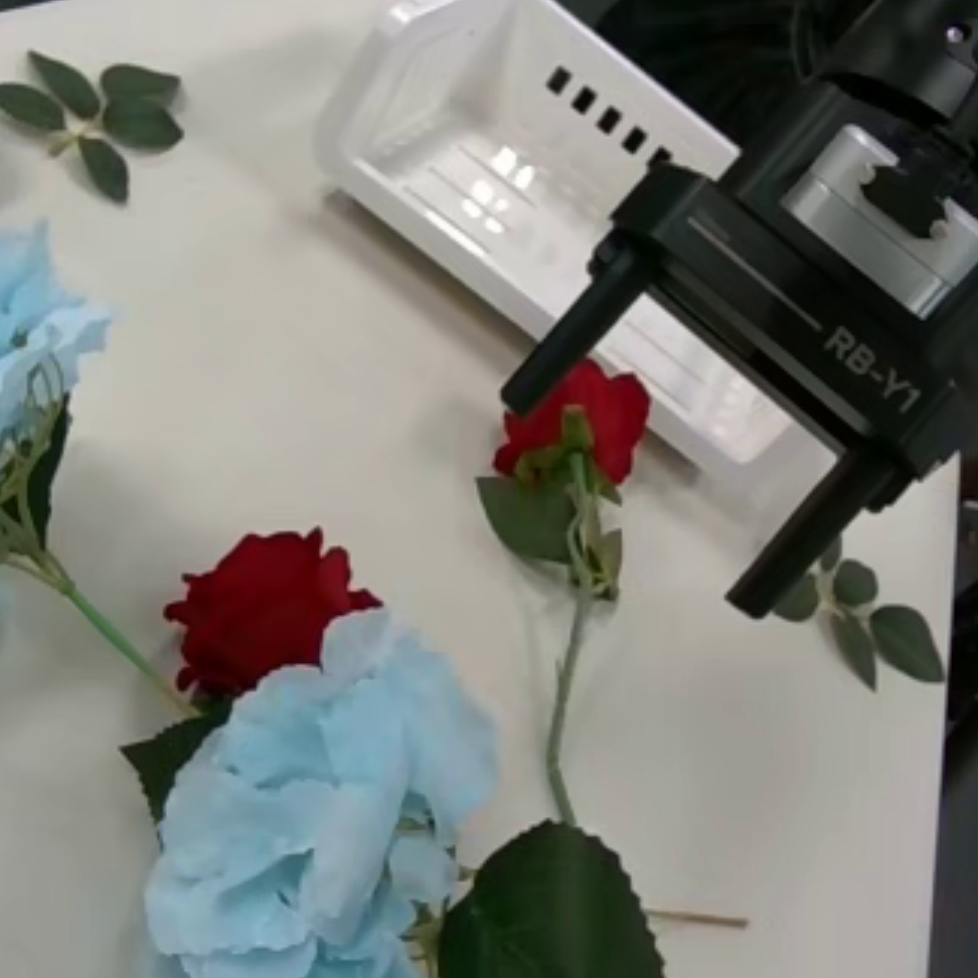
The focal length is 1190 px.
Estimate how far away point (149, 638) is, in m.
0.474
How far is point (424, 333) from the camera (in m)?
0.721
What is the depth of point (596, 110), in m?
0.919
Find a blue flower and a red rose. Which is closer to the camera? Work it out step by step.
Blue flower: at (288, 882), depth: about 36.5 cm
Red rose: at (258, 608), depth: about 44.2 cm
Compare the depths: 36.5 < 44.2
Answer: blue flower
